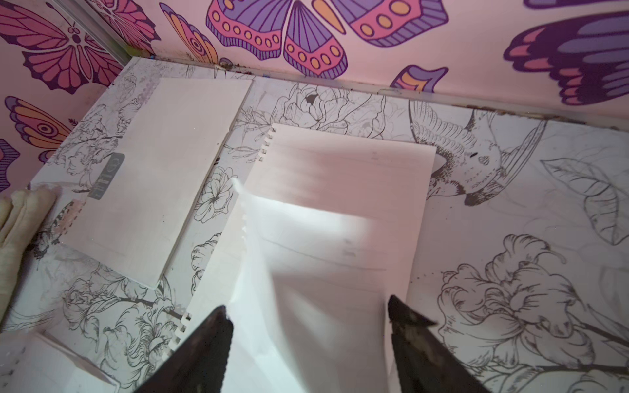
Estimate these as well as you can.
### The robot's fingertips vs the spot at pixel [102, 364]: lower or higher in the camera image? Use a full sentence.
In the camera image, the robot's fingertips appear higher than the spot at pixel [102, 364].

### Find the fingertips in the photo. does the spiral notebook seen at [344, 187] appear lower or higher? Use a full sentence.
In the photo, the spiral notebook seen at [344, 187] appears higher than the fingertips.

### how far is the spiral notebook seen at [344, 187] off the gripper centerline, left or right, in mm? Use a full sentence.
Seen from the wrist camera, the spiral notebook seen at [344, 187] is offset from the fingertips by 32 millimetres to the right.

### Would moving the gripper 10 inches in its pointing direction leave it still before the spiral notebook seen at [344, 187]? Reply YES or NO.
NO

